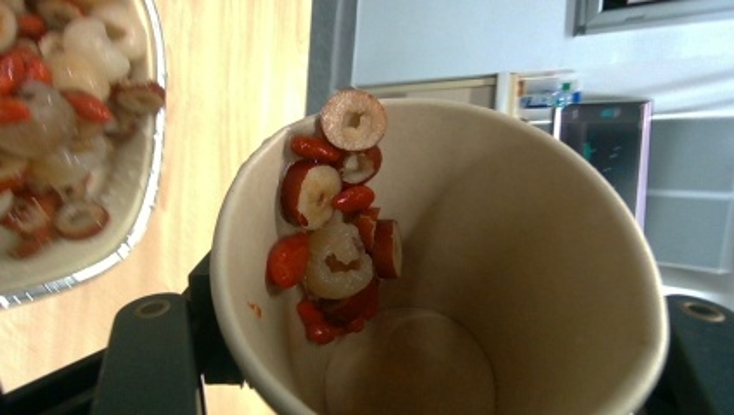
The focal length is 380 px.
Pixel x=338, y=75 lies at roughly sixty-four inches from the camera.
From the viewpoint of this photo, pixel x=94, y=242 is six inches away.
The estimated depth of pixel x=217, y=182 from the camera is fourteen inches.
